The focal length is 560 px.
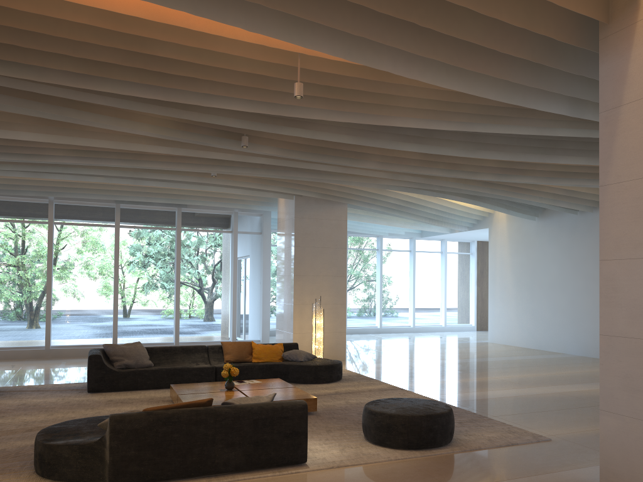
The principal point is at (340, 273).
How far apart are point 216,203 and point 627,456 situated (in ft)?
34.8

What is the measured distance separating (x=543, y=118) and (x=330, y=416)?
4.45 meters

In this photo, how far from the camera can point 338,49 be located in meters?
4.54

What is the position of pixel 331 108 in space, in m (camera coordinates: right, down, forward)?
(-0.10, -1.81, 6.14)

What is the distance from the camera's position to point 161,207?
13366 mm

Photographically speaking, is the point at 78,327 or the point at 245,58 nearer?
the point at 245,58

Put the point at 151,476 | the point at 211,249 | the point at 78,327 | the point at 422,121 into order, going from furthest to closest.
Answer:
the point at 211,249 → the point at 78,327 → the point at 422,121 → the point at 151,476

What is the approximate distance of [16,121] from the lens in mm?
7042

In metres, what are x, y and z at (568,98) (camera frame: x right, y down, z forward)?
(2.46, -1.88, 6.00)

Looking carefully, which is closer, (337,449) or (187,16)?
(187,16)

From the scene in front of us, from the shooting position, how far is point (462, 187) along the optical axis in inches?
412

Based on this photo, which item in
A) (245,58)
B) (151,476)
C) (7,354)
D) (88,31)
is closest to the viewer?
(151,476)

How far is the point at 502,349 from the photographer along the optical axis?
1508 cm

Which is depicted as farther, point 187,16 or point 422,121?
point 422,121

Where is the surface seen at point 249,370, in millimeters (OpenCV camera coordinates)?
(-1508, 1613, 9208)

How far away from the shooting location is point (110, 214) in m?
13.0

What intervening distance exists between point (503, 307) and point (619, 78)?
1242cm

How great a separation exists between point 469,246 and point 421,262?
2308 millimetres

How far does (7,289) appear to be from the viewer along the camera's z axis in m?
12.1

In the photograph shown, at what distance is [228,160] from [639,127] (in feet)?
20.7

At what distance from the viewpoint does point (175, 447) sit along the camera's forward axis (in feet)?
14.9

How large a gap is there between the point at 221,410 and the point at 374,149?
507 cm

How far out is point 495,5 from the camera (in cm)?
436
